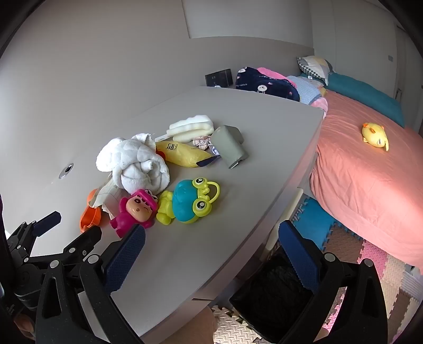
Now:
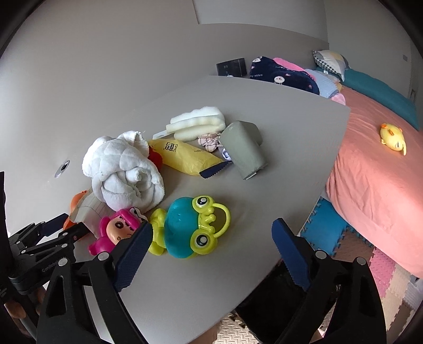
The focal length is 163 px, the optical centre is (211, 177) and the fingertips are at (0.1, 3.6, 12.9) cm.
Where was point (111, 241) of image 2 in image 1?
[131, 215]
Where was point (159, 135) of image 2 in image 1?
[160, 138]
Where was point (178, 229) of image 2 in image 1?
[184, 199]
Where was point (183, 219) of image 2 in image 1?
[187, 192]
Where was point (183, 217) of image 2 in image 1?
[186, 191]
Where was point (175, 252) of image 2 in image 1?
[182, 216]
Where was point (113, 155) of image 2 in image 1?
[131, 150]
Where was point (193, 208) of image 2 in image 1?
[193, 185]
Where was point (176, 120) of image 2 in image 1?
[174, 125]
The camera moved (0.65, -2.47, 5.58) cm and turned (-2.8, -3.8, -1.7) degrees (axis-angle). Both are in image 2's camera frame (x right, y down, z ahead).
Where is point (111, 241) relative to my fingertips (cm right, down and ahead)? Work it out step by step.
Match in image 1: (131, 215)
Lens distortion: too large to triangulate
Depth by eye ≈ 11.4 cm
Right of the camera ≈ -8.6 cm
Down from the camera ≈ 5.5 cm
From the fingertips = (right, down, depth) − fingertips = (-8.6, 5.5, 11.4) − (0.1, 3.6, 12.9) = (-8.7, 1.9, -1.5) cm
Between the fingers? no
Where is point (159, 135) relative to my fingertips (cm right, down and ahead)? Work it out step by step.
Match in image 1: (160, 138)
Lens distortion: small
Without the rotation = (160, 138) rotated by (2.8, 3.8, 1.7) degrees = (172, 129)
Shift in x = 172 − 159 = 13 px
Pixels from centre = 172 − 211 = -39 px
Depth = (focal length × move right − pixels from centre × move ahead) / shift = (163 × 0.65 − (-39) × 5.58) / 13 = (105.95 − (-217.62)) / 13 = 323.57 / 13 = 24.9 cm
Right of the camera ≈ -8.5 cm
Down from the camera ≈ -7.0 cm
From the fingertips = (right, down, depth) − fingertips = (-8.5, -7.0, 24.9) − (0.1, 3.6, 12.9) = (-8.6, -10.6, 12.0) cm
Between the fingers? no
